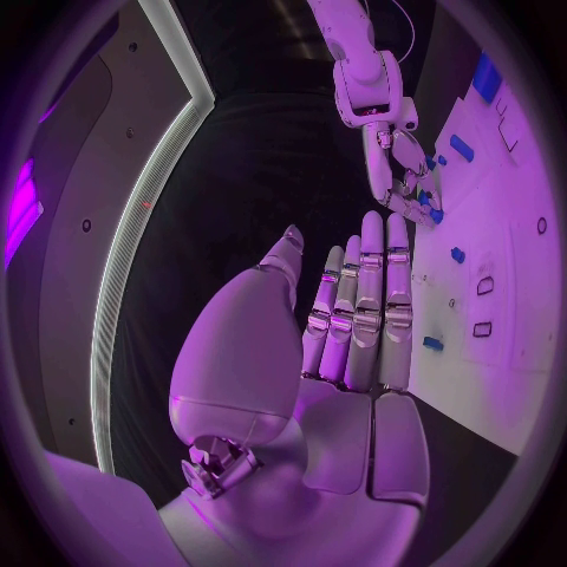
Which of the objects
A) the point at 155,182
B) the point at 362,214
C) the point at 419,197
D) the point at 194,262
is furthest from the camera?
the point at 155,182

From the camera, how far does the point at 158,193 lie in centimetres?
93.8

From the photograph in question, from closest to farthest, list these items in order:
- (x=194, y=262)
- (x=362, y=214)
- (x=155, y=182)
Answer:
1. (x=362, y=214)
2. (x=194, y=262)
3. (x=155, y=182)

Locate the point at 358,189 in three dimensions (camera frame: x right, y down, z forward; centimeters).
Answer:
(30.7, -32.2, 59.6)

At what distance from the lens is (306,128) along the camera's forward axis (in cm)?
71.0

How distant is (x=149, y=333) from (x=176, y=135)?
1224 mm

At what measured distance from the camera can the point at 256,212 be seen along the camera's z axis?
68.0 cm

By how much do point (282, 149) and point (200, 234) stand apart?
55.0cm

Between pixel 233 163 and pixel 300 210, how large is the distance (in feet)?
1.602

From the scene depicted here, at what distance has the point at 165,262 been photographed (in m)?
0.776

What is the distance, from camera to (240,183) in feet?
2.409

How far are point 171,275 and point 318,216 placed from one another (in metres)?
0.785

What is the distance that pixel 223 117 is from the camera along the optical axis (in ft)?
3.047

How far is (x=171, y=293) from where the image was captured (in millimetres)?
725

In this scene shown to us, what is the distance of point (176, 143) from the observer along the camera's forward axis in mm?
933

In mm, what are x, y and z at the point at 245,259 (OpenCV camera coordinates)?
(-171, -84, 654)

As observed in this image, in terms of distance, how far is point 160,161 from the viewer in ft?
2.853

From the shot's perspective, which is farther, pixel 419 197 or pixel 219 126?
pixel 219 126

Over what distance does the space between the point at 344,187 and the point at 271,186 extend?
0.328 m

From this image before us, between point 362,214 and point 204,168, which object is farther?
point 204,168

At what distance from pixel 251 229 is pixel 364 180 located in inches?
21.04

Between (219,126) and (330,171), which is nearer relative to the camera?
(330,171)

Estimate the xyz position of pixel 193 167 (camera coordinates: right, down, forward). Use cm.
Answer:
(-64.0, -64.6, 88.3)
